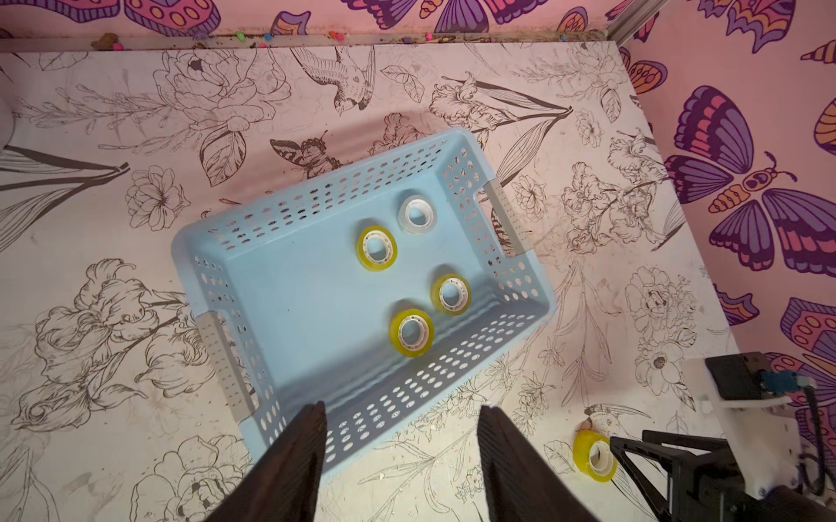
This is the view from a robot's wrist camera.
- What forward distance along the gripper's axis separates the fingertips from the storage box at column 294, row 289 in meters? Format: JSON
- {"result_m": 0.203}
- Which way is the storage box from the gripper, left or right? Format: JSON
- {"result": "left"}
